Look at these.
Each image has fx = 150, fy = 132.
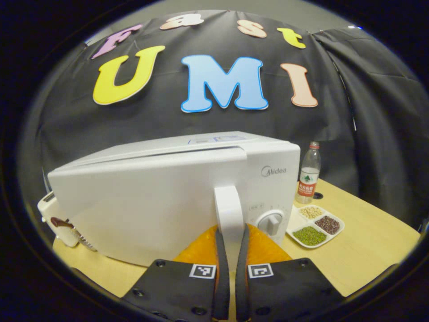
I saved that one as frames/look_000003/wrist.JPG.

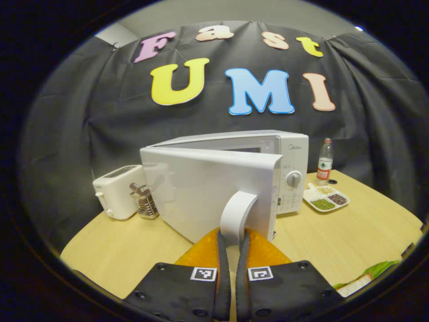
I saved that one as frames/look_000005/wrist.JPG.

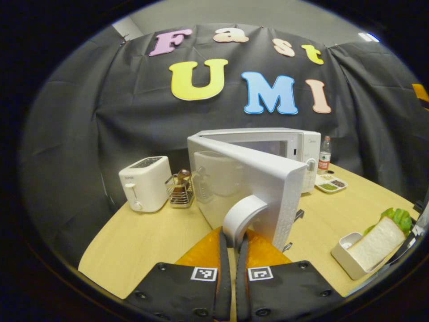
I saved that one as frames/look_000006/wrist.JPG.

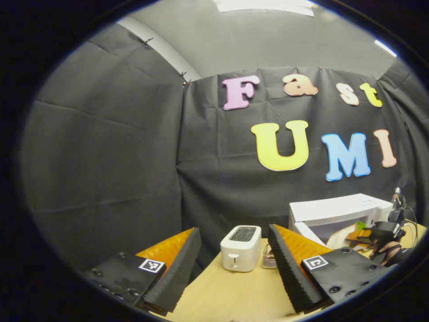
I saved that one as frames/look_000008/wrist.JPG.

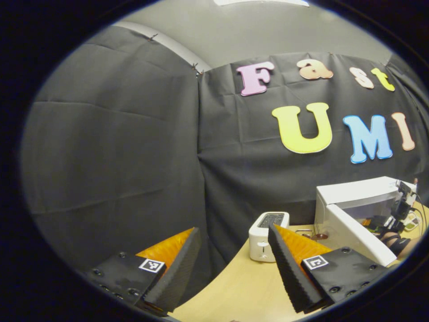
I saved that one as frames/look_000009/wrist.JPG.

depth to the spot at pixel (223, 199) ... 0.830 meters.
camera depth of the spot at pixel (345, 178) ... 0.521 meters.
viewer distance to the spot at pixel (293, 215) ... 0.641 meters.
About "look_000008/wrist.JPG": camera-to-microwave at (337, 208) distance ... 0.367 meters.
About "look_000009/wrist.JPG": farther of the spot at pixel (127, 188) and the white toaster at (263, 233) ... The spot at pixel (127, 188).
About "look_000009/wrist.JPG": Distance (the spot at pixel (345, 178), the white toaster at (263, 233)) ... 0.583 meters.
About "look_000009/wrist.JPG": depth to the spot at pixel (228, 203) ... 0.819 meters.
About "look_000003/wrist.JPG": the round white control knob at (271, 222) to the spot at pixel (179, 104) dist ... 0.506 meters.
